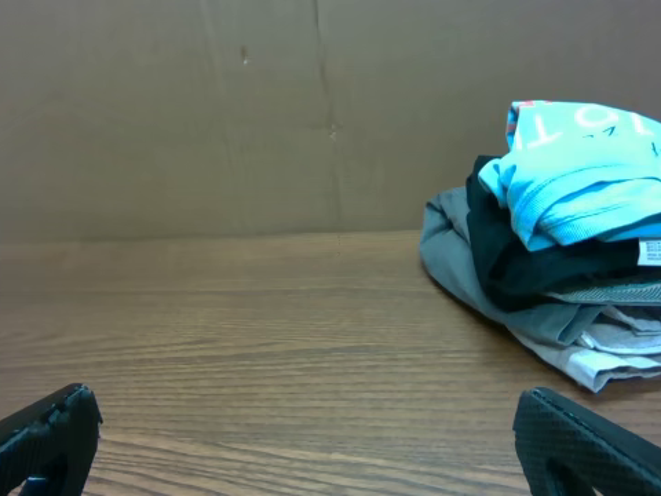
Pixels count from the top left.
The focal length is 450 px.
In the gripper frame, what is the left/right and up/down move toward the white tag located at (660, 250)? Right by 238 mm, down by 55 mm.
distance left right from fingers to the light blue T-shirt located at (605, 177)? Right by 215 mm.
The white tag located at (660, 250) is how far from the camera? 298 mm.
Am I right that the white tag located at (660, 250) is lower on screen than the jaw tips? No.
